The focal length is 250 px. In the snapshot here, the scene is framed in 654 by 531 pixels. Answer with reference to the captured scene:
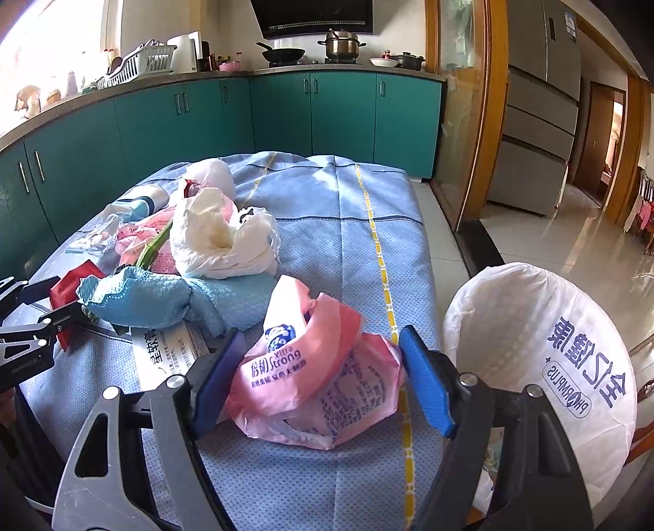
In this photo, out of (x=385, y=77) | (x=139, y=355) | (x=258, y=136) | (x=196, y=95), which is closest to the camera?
(x=139, y=355)

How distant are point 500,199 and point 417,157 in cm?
65.5

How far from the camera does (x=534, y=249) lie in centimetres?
106.9

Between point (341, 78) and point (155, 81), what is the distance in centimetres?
108.8

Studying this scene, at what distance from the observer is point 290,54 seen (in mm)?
1301

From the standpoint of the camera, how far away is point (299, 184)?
13.49 inches

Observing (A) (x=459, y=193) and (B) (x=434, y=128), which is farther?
(B) (x=434, y=128)

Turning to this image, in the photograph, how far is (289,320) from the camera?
0.091 m

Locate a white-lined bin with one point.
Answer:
(544,351)

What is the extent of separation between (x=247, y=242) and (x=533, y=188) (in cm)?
193.7

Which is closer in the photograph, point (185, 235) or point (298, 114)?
point (185, 235)

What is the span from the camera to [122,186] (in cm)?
63.5

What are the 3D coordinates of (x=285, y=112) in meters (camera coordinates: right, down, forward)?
(-0.258, -1.018, 1.442)

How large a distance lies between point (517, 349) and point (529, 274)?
0.388ft

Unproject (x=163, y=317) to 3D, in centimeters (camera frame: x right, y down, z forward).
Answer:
(-8.7, 2.8, 11.4)

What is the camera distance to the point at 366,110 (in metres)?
1.362

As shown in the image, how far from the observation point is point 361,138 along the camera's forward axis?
1.493 m

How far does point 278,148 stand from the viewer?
5.304ft

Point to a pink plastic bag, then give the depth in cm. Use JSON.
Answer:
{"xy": [315, 380], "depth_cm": 7.8}
